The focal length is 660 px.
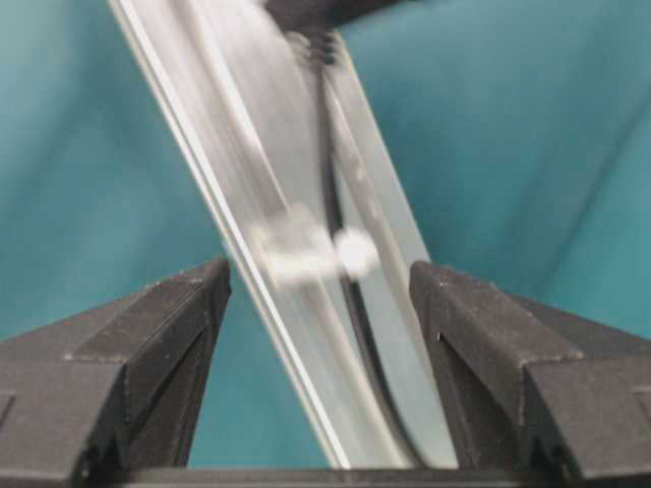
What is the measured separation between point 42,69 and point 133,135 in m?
0.034

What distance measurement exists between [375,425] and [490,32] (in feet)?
0.528

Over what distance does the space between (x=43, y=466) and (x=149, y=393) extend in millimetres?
27

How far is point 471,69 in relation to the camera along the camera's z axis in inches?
10.42

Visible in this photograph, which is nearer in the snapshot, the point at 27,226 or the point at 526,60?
the point at 27,226

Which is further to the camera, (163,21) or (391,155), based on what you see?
(391,155)

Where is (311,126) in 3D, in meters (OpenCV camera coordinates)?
(-0.003, -0.041, 0.214)

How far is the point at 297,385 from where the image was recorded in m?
0.245

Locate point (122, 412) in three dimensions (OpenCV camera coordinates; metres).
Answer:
(-0.027, 0.021, 0.089)

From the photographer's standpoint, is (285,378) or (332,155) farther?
(285,378)

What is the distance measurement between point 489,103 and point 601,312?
112 mm

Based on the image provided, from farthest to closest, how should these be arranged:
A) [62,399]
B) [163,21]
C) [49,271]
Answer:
[49,271] > [163,21] > [62,399]

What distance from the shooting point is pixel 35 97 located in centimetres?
21.0

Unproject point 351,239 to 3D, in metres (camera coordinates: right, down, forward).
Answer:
(0.010, -0.005, 0.223)

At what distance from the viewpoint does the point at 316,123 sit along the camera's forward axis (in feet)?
0.703

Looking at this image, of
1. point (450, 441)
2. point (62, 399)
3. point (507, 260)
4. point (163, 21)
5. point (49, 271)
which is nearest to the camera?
point (62, 399)

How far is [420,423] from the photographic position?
0.241 metres

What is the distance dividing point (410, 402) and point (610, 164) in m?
0.147

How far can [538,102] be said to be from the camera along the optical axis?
0.278 meters

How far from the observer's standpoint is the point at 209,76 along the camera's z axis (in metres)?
0.200

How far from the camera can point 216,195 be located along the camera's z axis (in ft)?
0.673

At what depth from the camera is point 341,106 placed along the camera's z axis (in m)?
0.217

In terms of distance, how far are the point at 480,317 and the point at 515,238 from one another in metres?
0.181
